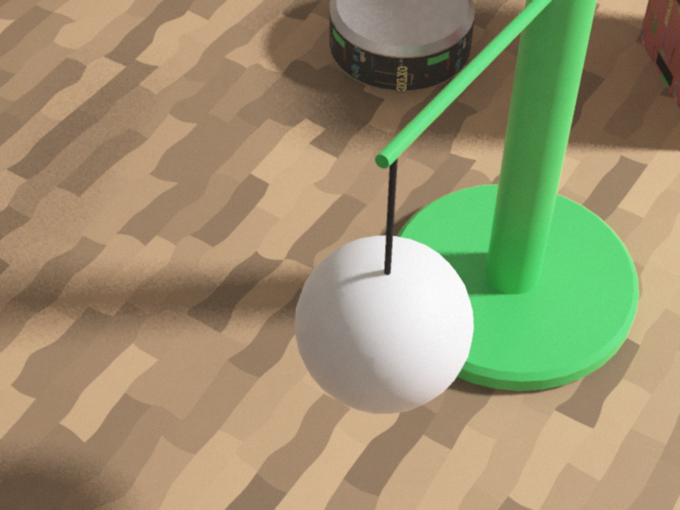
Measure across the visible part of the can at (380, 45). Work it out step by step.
Real span ≈ 8.2 cm
Edge pixels: (330, 45), (471, 45)
Span in the image = 471 - 330 = 141 px
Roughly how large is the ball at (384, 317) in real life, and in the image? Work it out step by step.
Real span ≈ 6.5 cm
Edge pixels: (384, 235), (384, 413)
Span in the image = 413 - 235 = 178 px
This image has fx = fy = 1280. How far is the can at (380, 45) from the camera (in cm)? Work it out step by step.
Distance = focal length × real span / span in the image = 1280 × 8.2 / 141 = 74.4 cm
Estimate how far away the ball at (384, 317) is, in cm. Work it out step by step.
Distance = focal length × real span / span in the image = 1280 × 6.5 / 178 = 46.7 cm
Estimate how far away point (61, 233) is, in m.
0.674
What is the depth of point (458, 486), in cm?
57.9
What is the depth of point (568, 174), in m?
0.703
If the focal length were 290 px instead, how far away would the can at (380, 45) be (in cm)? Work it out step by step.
Distance = focal length × real span / span in the image = 290 × 8.2 / 141 = 16.9 cm
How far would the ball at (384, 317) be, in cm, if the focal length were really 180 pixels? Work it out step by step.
Distance = focal length × real span / span in the image = 180 × 6.5 / 178 = 6.6 cm
